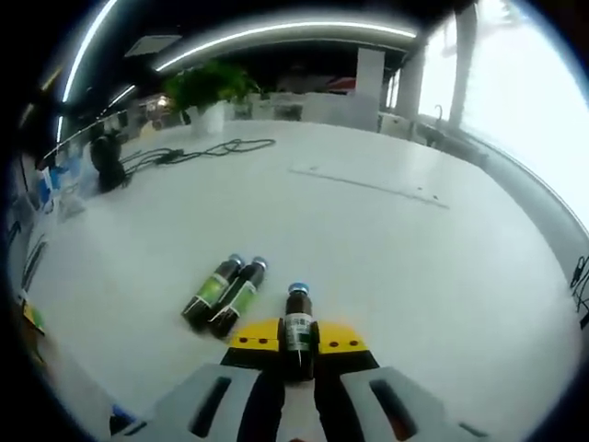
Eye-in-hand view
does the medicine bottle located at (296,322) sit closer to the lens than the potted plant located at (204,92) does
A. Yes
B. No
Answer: A
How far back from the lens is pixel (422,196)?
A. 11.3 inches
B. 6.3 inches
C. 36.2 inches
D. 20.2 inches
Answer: A
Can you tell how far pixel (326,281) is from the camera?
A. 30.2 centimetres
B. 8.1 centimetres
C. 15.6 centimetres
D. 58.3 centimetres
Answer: C
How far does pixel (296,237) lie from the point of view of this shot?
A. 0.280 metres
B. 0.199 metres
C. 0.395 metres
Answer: B
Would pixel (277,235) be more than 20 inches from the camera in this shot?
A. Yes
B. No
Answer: B
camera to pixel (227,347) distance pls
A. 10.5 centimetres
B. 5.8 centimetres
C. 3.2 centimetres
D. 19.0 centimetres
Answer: A
